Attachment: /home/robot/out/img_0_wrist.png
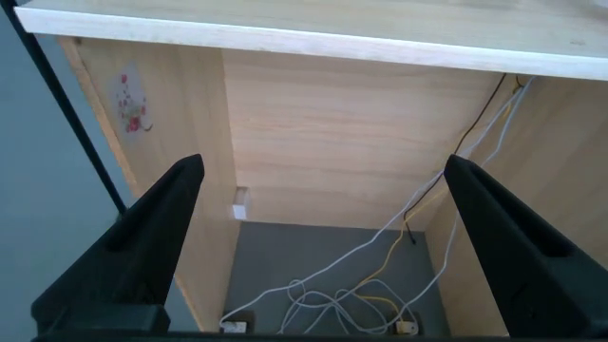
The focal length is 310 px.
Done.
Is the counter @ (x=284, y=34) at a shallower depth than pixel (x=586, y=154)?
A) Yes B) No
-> A)
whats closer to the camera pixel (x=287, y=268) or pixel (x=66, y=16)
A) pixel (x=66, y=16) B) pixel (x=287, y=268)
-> A)
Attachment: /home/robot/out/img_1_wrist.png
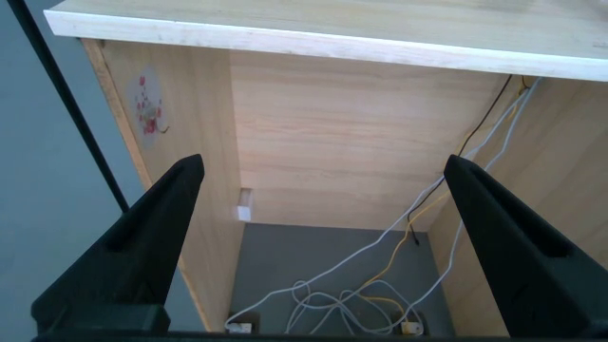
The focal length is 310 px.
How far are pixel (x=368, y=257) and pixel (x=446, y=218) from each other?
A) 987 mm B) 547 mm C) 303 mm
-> C)
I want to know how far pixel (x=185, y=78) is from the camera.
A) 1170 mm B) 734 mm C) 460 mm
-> C)
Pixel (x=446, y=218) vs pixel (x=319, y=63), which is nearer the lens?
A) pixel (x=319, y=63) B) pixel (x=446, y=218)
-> A)
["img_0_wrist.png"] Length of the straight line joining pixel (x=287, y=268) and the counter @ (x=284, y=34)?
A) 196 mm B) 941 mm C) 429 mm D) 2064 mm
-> B)
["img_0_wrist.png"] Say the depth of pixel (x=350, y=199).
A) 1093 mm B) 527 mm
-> A)
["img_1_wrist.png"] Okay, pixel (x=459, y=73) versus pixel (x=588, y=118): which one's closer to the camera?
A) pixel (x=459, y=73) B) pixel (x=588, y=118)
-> B)
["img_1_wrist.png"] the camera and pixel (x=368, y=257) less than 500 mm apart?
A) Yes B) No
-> B)
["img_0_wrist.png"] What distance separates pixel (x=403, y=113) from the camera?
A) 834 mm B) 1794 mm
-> A)
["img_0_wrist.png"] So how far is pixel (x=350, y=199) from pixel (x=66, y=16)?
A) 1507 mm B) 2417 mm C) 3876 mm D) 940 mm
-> D)
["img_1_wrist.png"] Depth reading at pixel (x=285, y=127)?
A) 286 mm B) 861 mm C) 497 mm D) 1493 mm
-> B)
